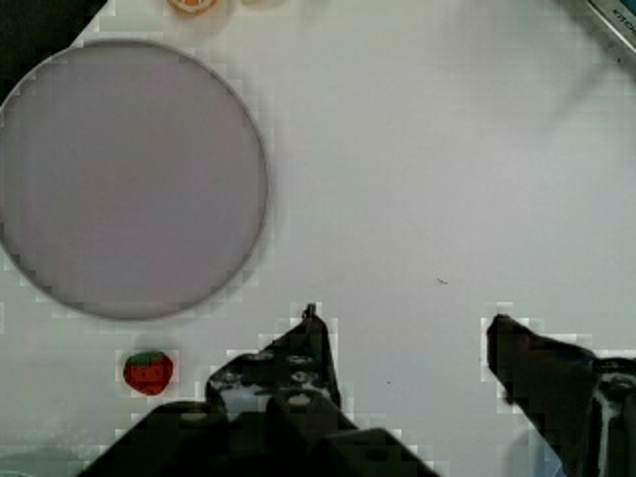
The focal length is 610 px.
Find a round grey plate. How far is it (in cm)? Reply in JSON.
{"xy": [128, 179], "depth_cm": 49.1}
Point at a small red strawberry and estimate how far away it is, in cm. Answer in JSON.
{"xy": [150, 370], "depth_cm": 50.3}
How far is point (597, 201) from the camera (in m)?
0.537
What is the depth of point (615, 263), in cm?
53.9
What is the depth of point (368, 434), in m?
0.092
